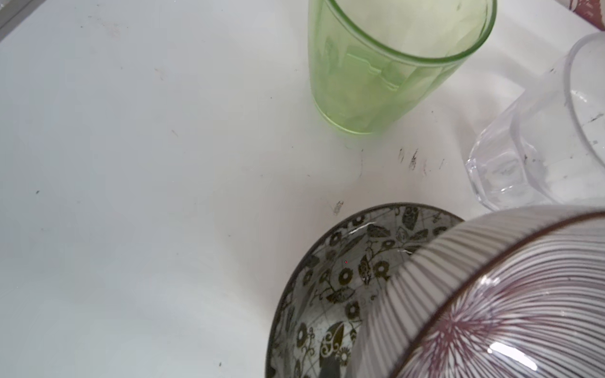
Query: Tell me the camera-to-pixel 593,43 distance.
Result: Estimated at 0.138 metres.
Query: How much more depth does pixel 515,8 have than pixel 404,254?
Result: It's 0.090 metres farther away.
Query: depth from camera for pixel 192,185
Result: It's about 0.190 metres away.
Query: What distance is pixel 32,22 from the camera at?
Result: Roughly 0.205 metres.
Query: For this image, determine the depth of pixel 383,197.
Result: Approximately 0.200 metres.
